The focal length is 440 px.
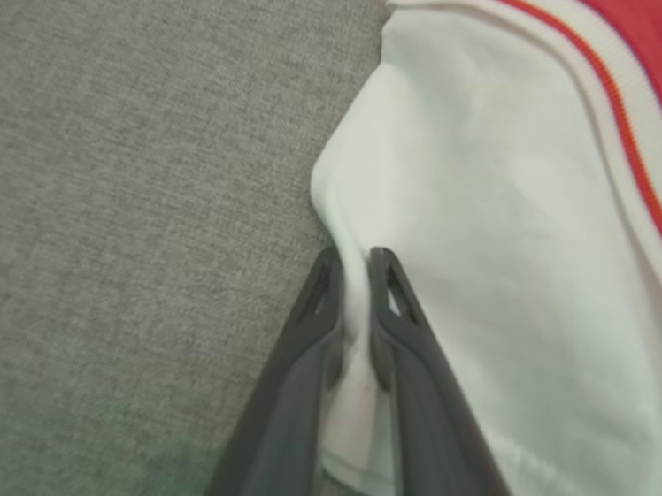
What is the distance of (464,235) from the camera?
0.095 metres

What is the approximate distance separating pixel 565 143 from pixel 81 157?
10.8 cm

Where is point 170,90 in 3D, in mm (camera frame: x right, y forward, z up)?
(-39, 105, 39)

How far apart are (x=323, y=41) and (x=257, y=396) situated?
3.82 inches

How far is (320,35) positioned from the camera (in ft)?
0.394

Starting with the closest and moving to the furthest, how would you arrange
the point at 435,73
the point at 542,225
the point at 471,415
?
1. the point at 471,415
2. the point at 542,225
3. the point at 435,73

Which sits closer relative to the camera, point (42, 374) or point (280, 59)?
point (42, 374)

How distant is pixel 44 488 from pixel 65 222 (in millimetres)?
52

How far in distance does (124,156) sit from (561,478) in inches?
4.53

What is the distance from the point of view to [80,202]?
3.67 inches

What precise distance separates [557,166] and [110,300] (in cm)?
9.9

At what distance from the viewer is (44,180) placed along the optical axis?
93 millimetres

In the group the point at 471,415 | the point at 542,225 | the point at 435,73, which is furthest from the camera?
the point at 435,73

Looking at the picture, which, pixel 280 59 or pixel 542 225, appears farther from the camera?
pixel 280 59

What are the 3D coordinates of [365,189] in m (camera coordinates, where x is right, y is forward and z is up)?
(0.009, 0.106, 0.015)

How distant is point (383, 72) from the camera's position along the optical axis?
0.117 metres

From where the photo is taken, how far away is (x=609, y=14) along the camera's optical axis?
95 millimetres

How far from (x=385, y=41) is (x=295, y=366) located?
0.310 feet

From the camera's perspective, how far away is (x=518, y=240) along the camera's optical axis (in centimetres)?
8.9

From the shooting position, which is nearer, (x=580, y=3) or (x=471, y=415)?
(x=471, y=415)

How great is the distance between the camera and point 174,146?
0.101 m

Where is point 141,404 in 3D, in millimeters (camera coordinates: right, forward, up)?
(-37, 86, -31)

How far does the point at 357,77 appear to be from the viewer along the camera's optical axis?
4.64 inches
